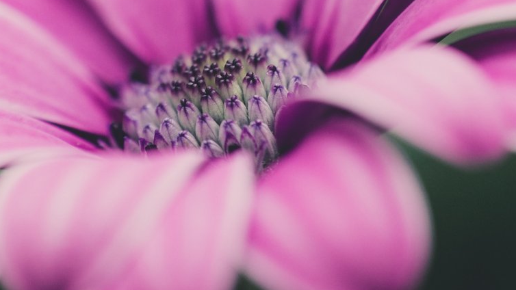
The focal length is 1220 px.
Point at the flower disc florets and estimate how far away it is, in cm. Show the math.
Pixel: (217, 99)
Edge pixels: (117, 130), (317, 68)
Size in pixels = √((317 - 117)² + (130 - 68)²) = 209 px
True size ≈ 1.4 cm
Distance = focal length × true size / size in pixels = 1220 × 1.4 / 209 = 8.2 cm
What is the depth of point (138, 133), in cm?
8.1
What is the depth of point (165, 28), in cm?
8.8
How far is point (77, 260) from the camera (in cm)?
5.1
